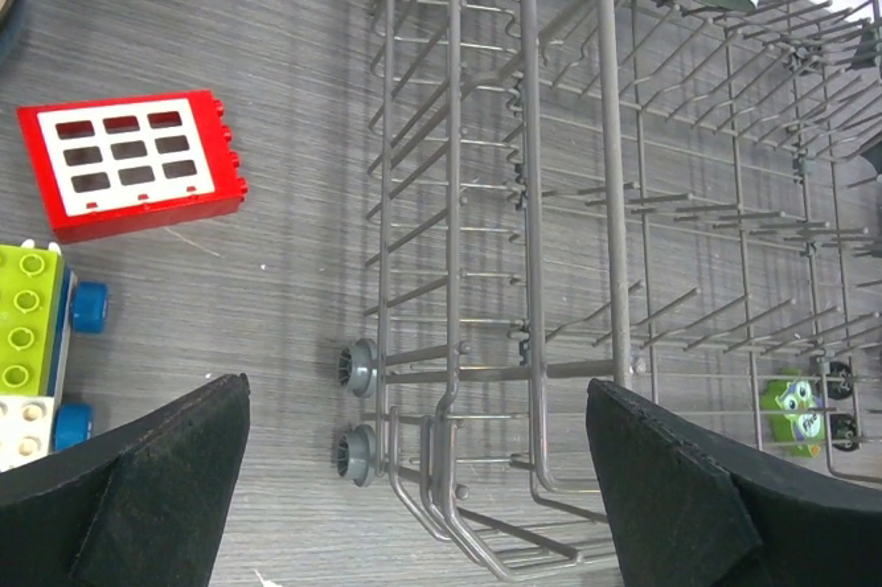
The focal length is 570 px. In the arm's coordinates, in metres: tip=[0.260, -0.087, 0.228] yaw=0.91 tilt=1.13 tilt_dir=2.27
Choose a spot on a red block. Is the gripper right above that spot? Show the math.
Red block: at (135, 161)
Going straight down, the gripper lands at: (271, 419)
Gap right in the image ≈ -0.085 m
Gap up in the image ≈ 0.131 m
Image right, in the arm's axes = (cos(yaw), sin(yaw)) = (cos(0.91), sin(0.91)) = (0.614, 0.790)
Image up, in the arm's axes = (-sin(yaw), cos(yaw)) = (-0.790, 0.614)
Move = gap right · image right + gap up · image up = -0.085 · (0.614, 0.790) + 0.131 · (-0.790, 0.614) = (-0.156, 0.013) m
Goal = tip + move = (0.260, -0.087) + (-0.156, 0.013) = (0.104, -0.074) m
Distance to move = √((-0.156)² + 0.013²) = 0.157 m
Lined up (within 0.02 m)? 0.157 ≥ 0.02, so no
